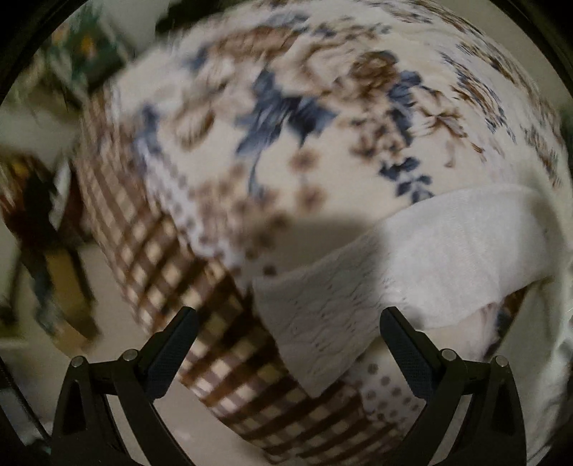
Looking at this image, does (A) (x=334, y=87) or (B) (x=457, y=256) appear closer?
(B) (x=457, y=256)

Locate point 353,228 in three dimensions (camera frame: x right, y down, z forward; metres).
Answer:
(0.055, -0.014, 0.171)

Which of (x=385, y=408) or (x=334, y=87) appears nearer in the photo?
(x=385, y=408)

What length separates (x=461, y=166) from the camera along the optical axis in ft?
0.61

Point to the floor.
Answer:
(114,299)

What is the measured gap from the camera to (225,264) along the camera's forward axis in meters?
0.17

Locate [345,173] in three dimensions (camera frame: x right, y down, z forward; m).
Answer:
(0.053, -0.063, 0.180)

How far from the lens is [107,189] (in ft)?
0.61

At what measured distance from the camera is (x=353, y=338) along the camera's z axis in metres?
0.15

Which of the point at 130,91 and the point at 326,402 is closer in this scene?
the point at 326,402

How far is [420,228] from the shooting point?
0.530ft

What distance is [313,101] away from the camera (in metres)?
0.20

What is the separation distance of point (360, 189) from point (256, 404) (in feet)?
0.68

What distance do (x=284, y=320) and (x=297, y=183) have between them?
0.11m

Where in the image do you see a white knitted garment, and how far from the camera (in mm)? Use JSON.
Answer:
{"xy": [412, 272], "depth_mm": 157}

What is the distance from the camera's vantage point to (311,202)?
0.576 feet

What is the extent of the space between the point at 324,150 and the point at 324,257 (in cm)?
9.7

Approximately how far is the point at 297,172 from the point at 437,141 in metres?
0.18

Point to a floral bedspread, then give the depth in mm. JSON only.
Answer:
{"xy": [287, 125], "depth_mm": 190}

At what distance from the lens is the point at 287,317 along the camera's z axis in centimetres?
15.7
